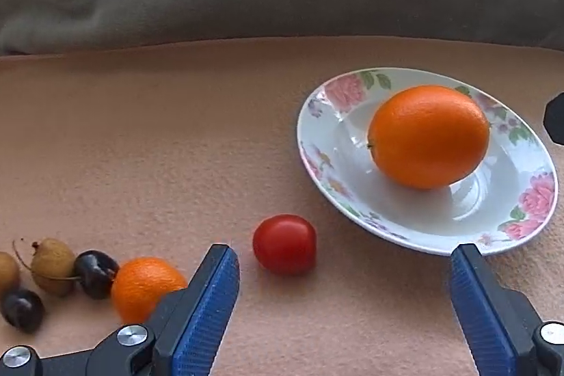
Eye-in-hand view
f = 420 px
Moving the orange at [429, 136] over to the plate at [537, 199] requires a horizontal shift in the frame to the right.
In this shot, the vertical image direction of the plate at [537, 199] with respect to the orange at [429, 136] is down.
